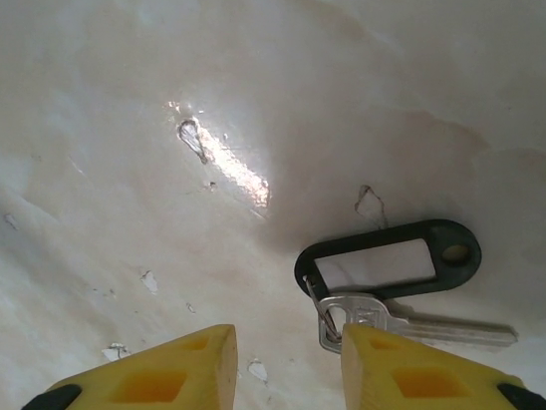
Fingertips to the black plastic tag @ (392, 258): how far (inches)?
1.4
Which way is the key @ (416, 327), left or right of the gripper jaws?
right
Along the approach axis only, how far from the fingertips to the key @ (416, 327) (inches)?
0.6
